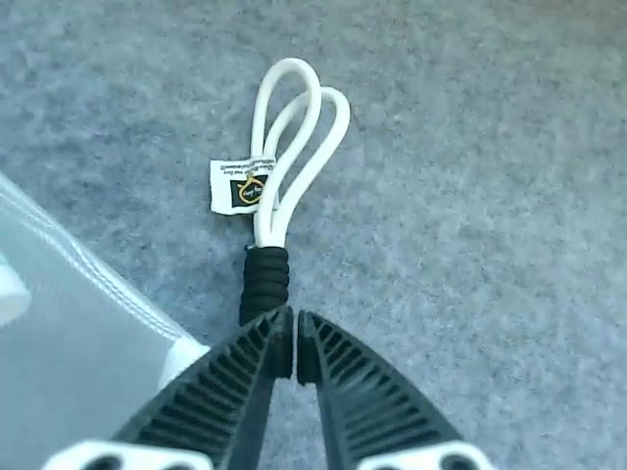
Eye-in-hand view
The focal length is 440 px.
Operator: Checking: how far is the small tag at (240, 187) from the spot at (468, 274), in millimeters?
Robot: Approximately 104mm.
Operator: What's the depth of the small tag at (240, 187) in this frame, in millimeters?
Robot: The depth is 184mm.
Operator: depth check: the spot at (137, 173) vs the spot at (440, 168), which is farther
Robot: The spot at (440, 168) is the more distant one.
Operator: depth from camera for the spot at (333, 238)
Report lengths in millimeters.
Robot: The depth is 186mm.
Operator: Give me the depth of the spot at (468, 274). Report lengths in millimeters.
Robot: 190mm or so.
